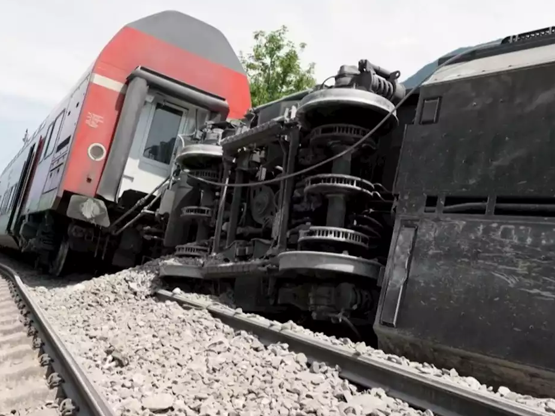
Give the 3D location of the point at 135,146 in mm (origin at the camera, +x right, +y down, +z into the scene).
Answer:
(-2341, -1008, 9208)

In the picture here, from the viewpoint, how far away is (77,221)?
9659mm

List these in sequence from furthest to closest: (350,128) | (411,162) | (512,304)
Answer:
(350,128)
(411,162)
(512,304)

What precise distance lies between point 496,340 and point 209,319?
251 cm

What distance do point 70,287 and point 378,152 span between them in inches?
197

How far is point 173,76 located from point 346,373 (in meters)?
7.36

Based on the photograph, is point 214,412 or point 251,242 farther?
point 251,242

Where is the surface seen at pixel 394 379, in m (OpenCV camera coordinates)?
(0.61, 0.90, 3.02)

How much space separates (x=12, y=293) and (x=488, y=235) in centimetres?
683

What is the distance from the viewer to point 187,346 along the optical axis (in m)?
4.15

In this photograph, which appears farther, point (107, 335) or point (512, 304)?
point (107, 335)

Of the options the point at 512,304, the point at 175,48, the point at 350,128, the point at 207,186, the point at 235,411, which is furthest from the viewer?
the point at 175,48

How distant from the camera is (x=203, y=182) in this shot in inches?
315

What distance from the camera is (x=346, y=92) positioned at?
4.90 meters

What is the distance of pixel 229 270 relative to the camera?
19.7 ft

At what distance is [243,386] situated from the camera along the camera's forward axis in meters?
3.15

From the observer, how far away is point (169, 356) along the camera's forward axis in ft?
12.8

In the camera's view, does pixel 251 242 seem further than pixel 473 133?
Yes

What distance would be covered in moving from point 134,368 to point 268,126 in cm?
318

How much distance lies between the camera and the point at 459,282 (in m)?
3.65

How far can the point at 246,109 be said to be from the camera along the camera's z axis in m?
10.5

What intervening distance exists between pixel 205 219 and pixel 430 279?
14.3 feet

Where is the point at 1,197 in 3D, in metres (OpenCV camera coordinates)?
(-9.79, -0.36, 19.55)
